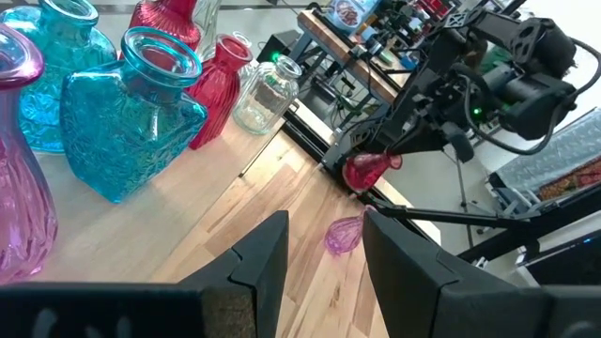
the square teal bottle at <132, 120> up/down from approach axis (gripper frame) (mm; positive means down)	-21
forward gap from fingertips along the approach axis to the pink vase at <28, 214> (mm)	36
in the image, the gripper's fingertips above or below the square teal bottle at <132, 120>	below
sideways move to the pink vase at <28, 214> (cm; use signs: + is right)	-14.6
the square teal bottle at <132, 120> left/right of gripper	left
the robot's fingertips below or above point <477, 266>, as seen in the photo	above
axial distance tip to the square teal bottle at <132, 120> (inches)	3.6
